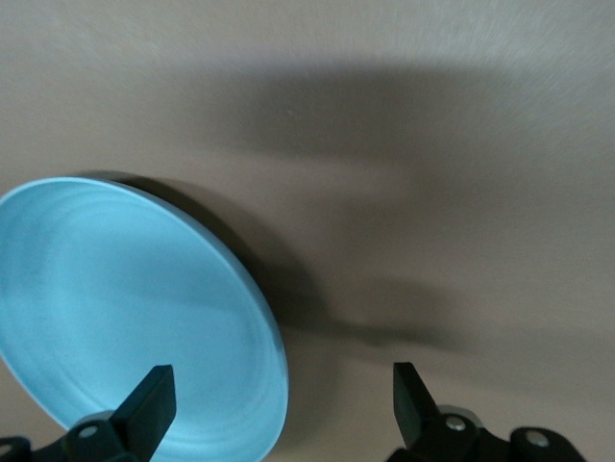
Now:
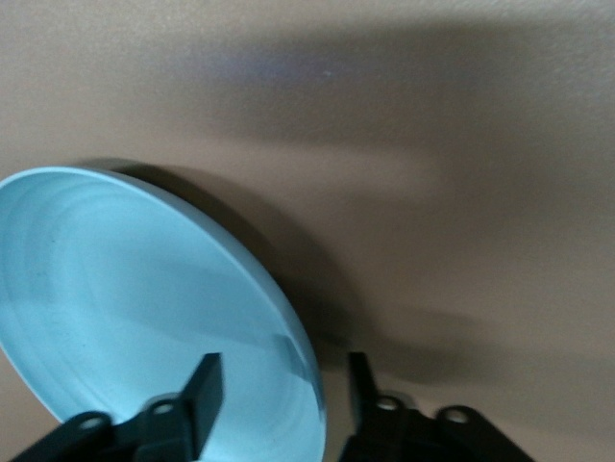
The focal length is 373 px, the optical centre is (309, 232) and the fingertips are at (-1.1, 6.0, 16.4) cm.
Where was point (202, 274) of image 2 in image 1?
[186, 268]
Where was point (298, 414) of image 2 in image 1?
[265, 390]
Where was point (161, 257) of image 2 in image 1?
[150, 254]
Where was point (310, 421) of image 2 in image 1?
[276, 393]
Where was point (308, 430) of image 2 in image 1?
[274, 402]
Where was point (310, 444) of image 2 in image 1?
[275, 413]
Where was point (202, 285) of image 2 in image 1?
[186, 277]
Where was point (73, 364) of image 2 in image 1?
[58, 357]
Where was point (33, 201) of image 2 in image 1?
[36, 208]
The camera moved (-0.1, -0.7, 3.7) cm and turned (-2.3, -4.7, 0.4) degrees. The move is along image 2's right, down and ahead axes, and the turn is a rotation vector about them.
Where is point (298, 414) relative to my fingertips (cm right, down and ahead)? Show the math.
In image 1: (265, 390)
Lens distortion: small
Corrected for the turn = (265, 390) rotated by (2.3, 4.7, -0.4) degrees = (297, 372)
Shift in y = 372 - 414 = -42 px
Pixels from centre = 372 - 232 = 140 px
Depth = (focal length × move down - pixels from centre × move ahead) / shift = (373 × (-0.7) - 140 × 3.7) / (-42) = (-261.1 - 518) / (-42) = -779.1 / (-42) = 18.6 cm
Right of the camera = (x - centre x) × depth / focal length = (298 - 309) × 18.6 / 373 = -0.5 cm
Down from the camera = (y - centre y) × depth / focal length = (414 - 232) × 18.6 / 373 = 9.1 cm
From the fingertips = (right, down, depth) - fingertips = (-0.5, 9.1, 18.6) - (-1.1, 6.0, 16.4) = (0.6, 3.1, 2.2) cm
Would closing now pinch that exact spot? no
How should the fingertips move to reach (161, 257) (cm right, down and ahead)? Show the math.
In image 1: (150, 254)
Lens distortion: small
Corrected for the turn = (150, 254) rotated by (2.3, 4.7, -0.4) degrees = (185, 240)
Shift in x = 185 - 161 = 24 px
Pixels from centre = 185 - 309 = -124 px
Depth = (focal length × move right - pixels from centre × move ahead) / shift = (373 × (-0.1) - (-124) × 3.7) / 24 = (-37.3 - (-458.8)) / 24 = 421.5 / 24 = 17.6 cm
Right of the camera = (x - centre x) × depth / focal length = (161 - 309) × 17.6 / 373 = -7.0 cm
Down from the camera = (y - centre y) × depth / focal length = (257 - 232) × 17.6 / 373 = 1.2 cm
From the fingertips = (right, down, depth) - fingertips = (-7.0, 1.2, 17.6) - (-1.1, 6.0, 16.4) = (-5.9, -4.8, 1.2) cm
Would closing now pinch that exact spot? no
